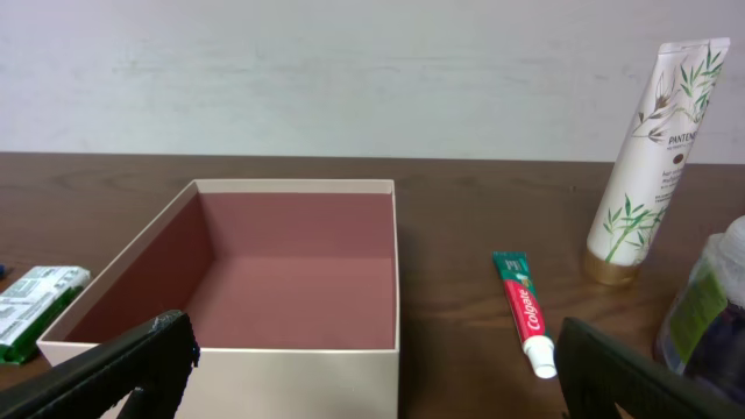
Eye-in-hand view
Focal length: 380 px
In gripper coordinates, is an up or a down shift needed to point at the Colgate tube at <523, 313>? down
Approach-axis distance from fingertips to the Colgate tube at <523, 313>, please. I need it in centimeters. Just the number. 17
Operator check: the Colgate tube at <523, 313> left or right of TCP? right
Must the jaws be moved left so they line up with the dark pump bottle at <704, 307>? no
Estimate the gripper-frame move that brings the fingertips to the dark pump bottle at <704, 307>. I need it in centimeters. 21 to the right / 8 down / 12 forward
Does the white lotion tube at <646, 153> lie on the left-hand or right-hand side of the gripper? right
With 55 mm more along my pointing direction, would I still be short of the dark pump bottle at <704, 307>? yes
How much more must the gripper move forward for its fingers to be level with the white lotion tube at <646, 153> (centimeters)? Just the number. 21
